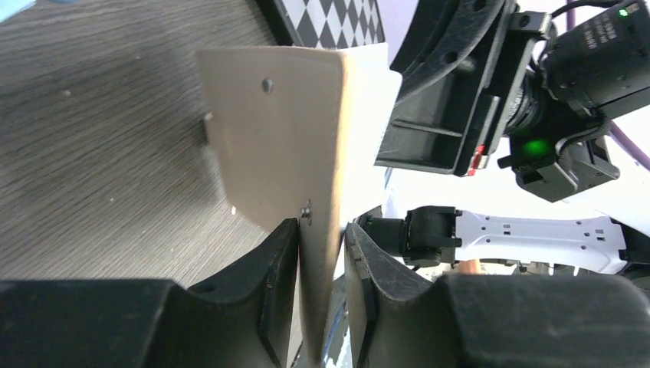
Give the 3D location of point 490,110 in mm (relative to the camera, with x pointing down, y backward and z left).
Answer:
(-43, -188, -95)

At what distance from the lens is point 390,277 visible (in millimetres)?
80

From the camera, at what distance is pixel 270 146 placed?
15.3cm

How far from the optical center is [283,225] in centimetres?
13.2

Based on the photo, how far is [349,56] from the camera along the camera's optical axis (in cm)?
10.0

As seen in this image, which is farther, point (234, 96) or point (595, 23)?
point (595, 23)

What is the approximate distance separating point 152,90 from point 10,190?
85mm

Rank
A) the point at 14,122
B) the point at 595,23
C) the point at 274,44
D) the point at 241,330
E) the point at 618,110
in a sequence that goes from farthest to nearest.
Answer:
1. the point at 274,44
2. the point at 618,110
3. the point at 595,23
4. the point at 14,122
5. the point at 241,330

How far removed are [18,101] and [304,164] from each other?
0.385 feet

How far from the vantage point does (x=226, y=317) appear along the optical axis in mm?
47

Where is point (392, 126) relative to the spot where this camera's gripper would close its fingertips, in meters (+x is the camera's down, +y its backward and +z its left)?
(-0.049, -0.029, -0.039)

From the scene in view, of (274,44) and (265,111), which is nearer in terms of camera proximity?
(265,111)

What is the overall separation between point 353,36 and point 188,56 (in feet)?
0.974

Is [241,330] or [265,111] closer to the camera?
[241,330]

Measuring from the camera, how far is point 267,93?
0.141 m

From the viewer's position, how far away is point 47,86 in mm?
140

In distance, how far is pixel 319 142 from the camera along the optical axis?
0.389 ft

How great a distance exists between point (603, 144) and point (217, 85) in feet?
1.055

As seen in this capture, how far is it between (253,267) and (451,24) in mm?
170

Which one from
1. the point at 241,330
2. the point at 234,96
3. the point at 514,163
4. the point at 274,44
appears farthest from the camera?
the point at 274,44

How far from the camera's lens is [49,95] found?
141 mm

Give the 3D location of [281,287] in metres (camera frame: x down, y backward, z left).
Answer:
(0.030, -0.097, 0.013)

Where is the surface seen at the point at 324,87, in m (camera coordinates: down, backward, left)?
(-0.032, -0.108, 0.000)

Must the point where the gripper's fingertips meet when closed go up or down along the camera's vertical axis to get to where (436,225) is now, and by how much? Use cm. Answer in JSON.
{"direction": "down", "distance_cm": 4.2}

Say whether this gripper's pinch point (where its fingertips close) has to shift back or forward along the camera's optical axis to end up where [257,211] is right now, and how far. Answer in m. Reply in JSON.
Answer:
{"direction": "forward", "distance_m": 0.043}

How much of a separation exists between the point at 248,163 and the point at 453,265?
0.414m

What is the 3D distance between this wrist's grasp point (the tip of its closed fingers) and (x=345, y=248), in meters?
0.027
